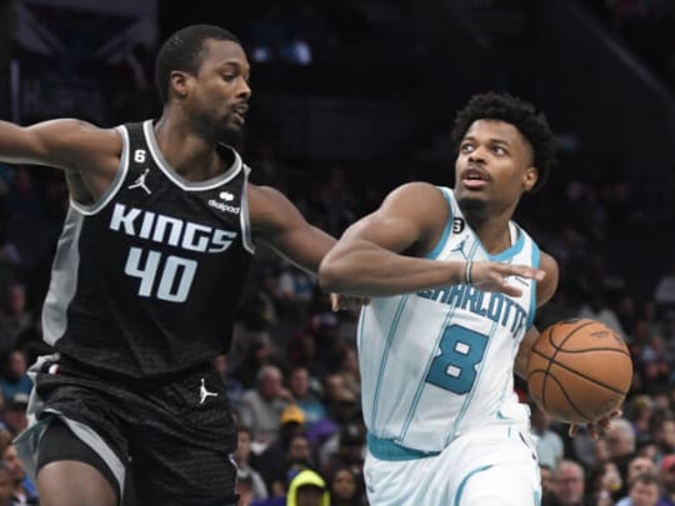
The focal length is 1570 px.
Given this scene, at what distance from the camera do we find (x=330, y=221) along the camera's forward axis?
1855 centimetres

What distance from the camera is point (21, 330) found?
1391 centimetres

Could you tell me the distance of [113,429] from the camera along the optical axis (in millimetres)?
5480

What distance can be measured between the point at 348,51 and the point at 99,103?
5.61m

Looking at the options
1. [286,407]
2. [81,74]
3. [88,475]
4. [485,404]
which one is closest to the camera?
[88,475]

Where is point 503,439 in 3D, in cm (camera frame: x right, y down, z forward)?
(66, 74, 625)

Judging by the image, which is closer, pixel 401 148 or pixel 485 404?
pixel 485 404

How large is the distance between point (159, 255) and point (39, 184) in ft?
40.3

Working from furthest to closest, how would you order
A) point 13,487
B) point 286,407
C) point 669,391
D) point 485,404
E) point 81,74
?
point 81,74 → point 669,391 → point 286,407 → point 13,487 → point 485,404

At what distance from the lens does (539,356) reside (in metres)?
6.63

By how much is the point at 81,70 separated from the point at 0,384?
7.84 meters

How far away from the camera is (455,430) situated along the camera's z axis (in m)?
6.29

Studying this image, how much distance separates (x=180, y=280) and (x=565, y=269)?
1394 centimetres

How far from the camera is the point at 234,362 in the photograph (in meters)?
15.6

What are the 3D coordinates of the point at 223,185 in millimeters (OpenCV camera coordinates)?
(-418, -247, 5730)

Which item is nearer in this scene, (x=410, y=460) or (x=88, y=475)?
(x=88, y=475)

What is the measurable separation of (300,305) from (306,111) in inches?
240

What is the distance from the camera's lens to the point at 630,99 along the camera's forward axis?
2403 centimetres

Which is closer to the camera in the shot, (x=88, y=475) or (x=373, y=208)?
(x=88, y=475)

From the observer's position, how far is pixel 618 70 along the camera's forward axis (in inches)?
954

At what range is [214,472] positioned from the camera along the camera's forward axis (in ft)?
18.6

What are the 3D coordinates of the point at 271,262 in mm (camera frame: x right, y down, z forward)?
(-746, 114, 17837)

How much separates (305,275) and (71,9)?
17.9 ft
